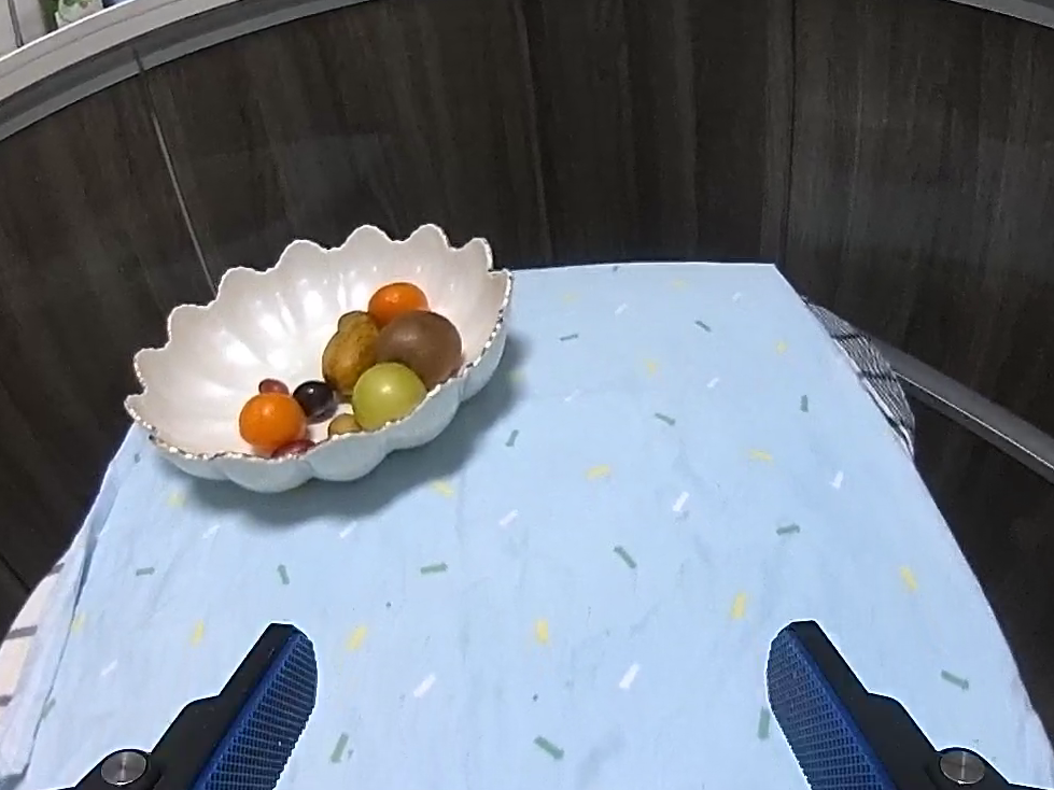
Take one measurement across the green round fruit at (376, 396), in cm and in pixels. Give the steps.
Actual size ~ 4.6 cm
Endpoints: (352, 409), (418, 376)
Size in pixels = sqrt((418 - 352)**2 + (409 - 376)**2) = 74 px
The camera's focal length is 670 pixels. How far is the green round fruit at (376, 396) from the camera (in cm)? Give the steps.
Distance = focal length * actual size / size in pixels = 670 * 4.6 / 74 = 41.6 cm
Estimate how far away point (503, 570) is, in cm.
34.7
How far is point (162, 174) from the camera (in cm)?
54.4
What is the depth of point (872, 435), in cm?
37.8
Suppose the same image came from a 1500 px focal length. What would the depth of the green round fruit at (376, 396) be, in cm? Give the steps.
Distance = focal length * actual size / size in pixels = 1500 * 4.6 / 74 = 93.2 cm
